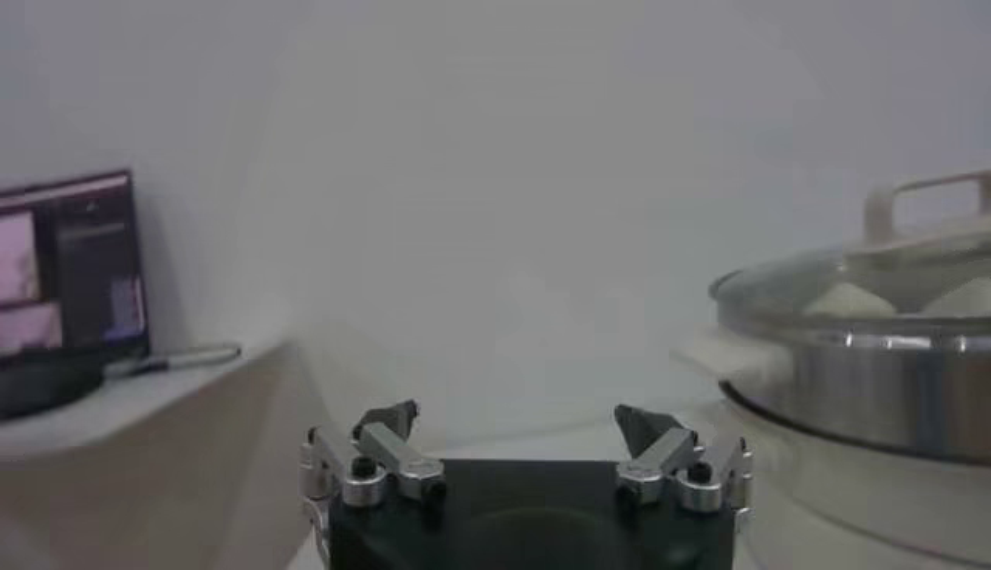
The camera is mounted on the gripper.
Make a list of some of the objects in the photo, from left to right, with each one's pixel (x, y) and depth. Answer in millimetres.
1. black laptop: [73, 296], 702 mm
2. silver steamer pot: [883, 341], 251 mm

